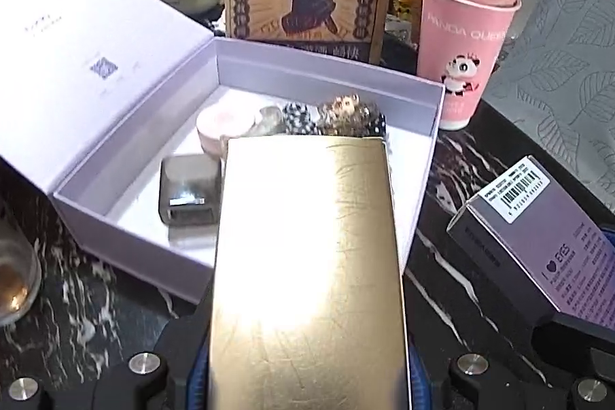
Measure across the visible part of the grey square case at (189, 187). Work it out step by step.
Physical span ≈ 5.0 cm
Edge pixels: (189, 155), (189, 227)
Span in the image = 227 − 155 = 72 px
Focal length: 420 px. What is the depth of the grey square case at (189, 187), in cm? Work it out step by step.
Distance = focal length × physical span ÷ span in the image = 420 × 5.0 ÷ 72 = 29.2 cm
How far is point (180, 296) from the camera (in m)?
0.252
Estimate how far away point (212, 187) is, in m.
0.277
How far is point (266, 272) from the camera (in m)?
0.092
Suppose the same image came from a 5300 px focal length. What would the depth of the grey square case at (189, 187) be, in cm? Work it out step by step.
Distance = focal length × physical span ÷ span in the image = 5300 × 5.0 ÷ 72 = 368.1 cm
